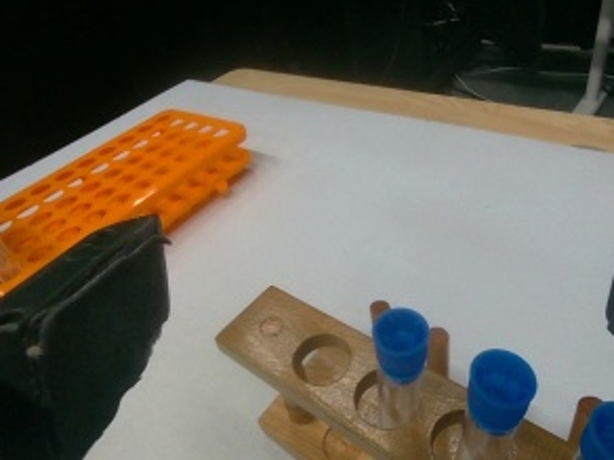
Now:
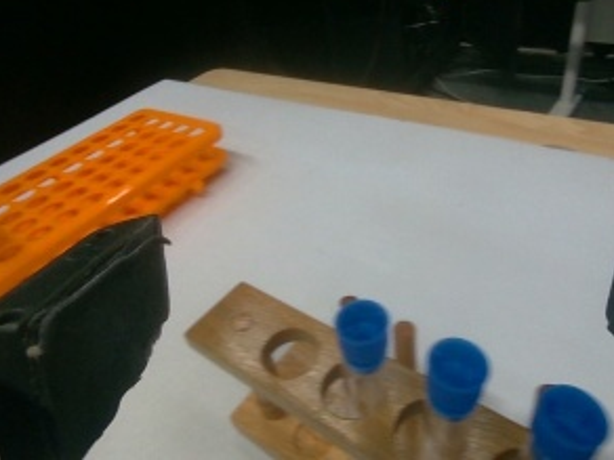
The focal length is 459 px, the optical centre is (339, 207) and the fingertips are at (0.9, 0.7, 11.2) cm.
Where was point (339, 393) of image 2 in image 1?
[373, 402]
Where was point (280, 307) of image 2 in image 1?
[311, 312]
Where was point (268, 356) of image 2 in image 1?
[299, 361]
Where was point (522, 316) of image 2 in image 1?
[554, 322]
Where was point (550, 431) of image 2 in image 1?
[600, 449]
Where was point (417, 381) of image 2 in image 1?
[453, 390]
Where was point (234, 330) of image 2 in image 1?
[264, 335]
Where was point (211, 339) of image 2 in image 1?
[241, 343]
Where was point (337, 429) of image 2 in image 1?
[372, 439]
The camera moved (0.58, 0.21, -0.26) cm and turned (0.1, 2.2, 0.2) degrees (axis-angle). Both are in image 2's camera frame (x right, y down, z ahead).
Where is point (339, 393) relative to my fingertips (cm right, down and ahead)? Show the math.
Match in image 1: (373, 402)
Lens distortion: small
Without the rotation = (373, 402) rotated by (-0.1, -2.2, -0.2) degrees = (356, 402)
Shift in x = 356 - 339 = 17 px
Pixels from centre = 356 - 339 = 17 px
Depth = (focal length · move right - pixels from centre · move ahead) / shift = (459 · 0.58 - 17 · (-0.26)) / 17 = (266.22 - (-4.42)) / 17 = 270.64 / 17 = 15.9 cm
Right of the camera = (x - centre x) · depth / focal length = (339 - 339) · 15.9 / 459 = 0.0 cm
Down from the camera = (y - centre y) · depth / focal length = (393 - 207) · 15.9 / 459 = 6.4 cm
From the fingertips = (right, down, depth) - fingertips = (0.0, 6.4, 15.9) - (0.9, 0.7, 11.2) = (-0.9, 5.7, 4.7) cm
Between the fingers? no
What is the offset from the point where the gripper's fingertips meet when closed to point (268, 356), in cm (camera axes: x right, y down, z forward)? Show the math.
Match in image 1: (299, 361)
Lens distortion: small
Without the rotation = (299, 361) rotated by (-0.1, -2.2, -0.2) degrees = (282, 363)
Shift in x = 282 - 268 = 14 px
Pixels from centre = 282 - 339 = -57 px
Depth = (focal length · move right - pixels from centre · move ahead) / shift = (459 · 0.58 - (-57) · (-0.26)) / 14 = (266.22 - 14.82) / 14 = 251.4 / 14 = 18.0 cm
Right of the camera = (x - centre x) · depth / focal length = (268 - 339) · 18.0 / 459 = -2.8 cm
Down from the camera = (y - centre y) · depth / focal length = (356 - 207) · 18.0 / 459 = 5.8 cm
From the fingertips = (right, down, depth) - fingertips = (-2.8, 5.8, 18.0) - (0.9, 0.7, 11.2) = (-3.7, 5.1, 6.8) cm
Between the fingers? no
